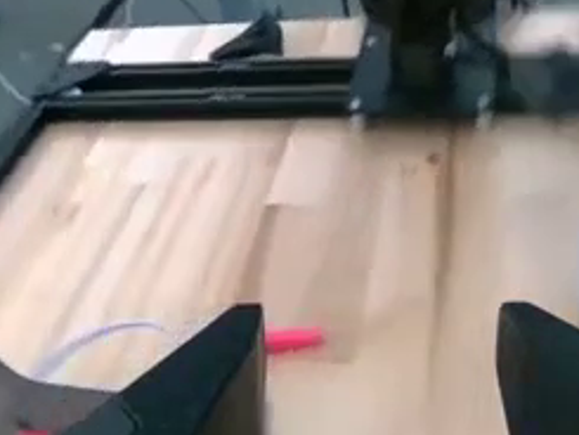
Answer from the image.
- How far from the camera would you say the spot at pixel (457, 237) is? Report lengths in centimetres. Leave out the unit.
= 55.0
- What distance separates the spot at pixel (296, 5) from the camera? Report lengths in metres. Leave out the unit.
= 2.722
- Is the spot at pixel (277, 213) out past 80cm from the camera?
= nope
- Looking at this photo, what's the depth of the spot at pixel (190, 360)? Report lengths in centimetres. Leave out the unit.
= 8.5
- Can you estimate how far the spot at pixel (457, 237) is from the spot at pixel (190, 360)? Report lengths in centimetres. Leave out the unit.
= 48.3
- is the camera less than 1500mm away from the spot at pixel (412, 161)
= yep
